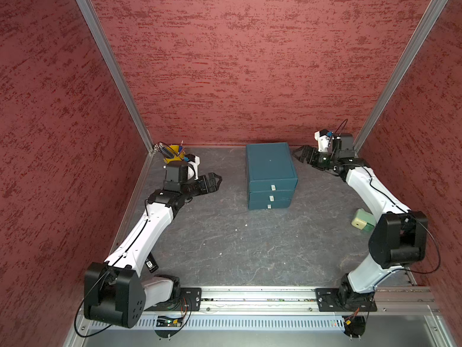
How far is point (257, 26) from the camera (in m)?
0.788
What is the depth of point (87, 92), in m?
0.770
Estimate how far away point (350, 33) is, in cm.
81.1
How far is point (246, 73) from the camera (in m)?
0.927
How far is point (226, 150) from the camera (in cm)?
123.1
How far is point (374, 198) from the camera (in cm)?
53.0
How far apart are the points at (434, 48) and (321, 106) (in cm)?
43.5
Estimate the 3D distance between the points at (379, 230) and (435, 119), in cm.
55.9
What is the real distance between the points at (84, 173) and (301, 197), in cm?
89.2
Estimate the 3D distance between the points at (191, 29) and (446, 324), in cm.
135.2
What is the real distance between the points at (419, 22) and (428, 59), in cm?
13.7
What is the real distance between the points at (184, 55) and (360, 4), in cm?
66.3
